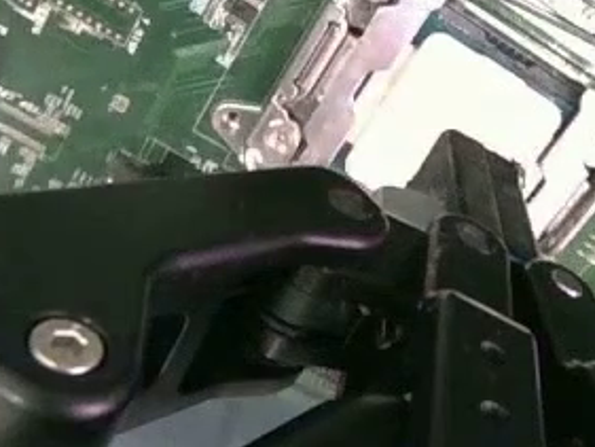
[request] How far off is the spot at pixel <193, 352> from whoever took this picture in centimeters?
[reply] 10 cm
[request] In terms of distance from the camera, by what margin does the spot at pixel <581, 176> exceed the spot at pixel <140, 282> in centimeters?
[reply] 12 cm
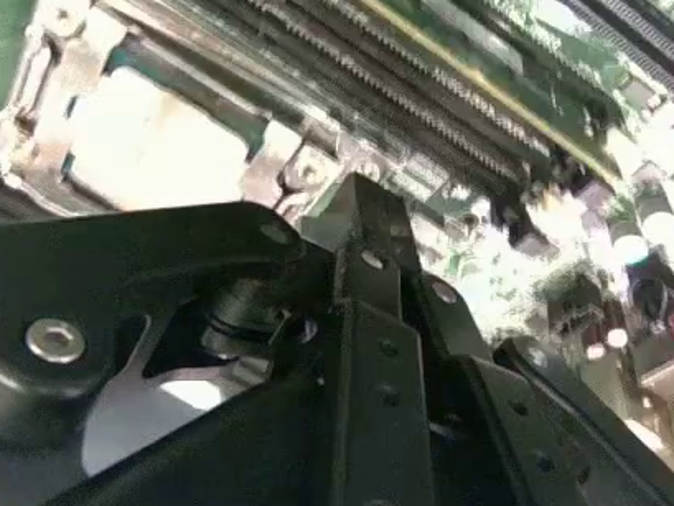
[request] How far off is the spot at pixel <50, 167> from whoever took this picture in centimeters?
[reply] 18 cm
[request] In terms of distance from the camera, by what margin does the spot at pixel <635, 203> exceed the spot at pixel <305, 493> in centimeters?
[reply] 10 cm
